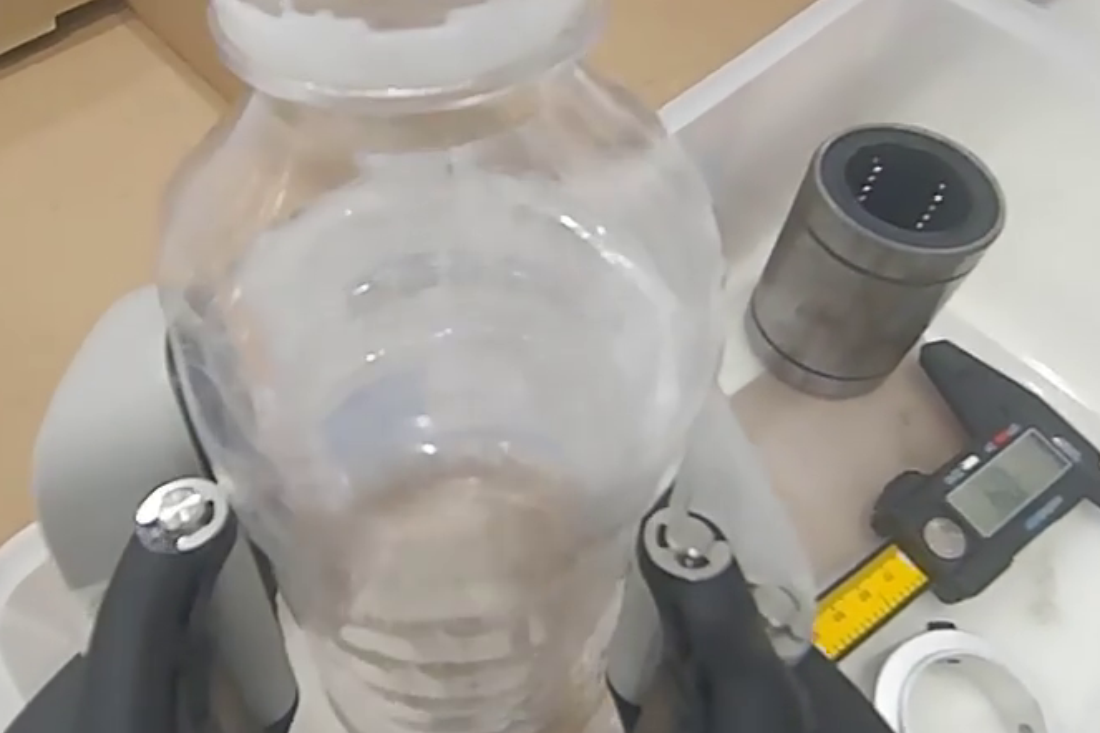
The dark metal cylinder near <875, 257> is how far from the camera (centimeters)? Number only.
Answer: 20.5
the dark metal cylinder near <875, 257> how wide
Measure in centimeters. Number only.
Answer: 4.9
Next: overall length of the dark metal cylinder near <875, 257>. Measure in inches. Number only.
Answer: 3.3
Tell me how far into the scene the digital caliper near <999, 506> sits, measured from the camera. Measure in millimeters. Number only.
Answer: 217
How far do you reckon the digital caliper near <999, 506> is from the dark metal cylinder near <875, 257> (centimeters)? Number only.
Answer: 8.1
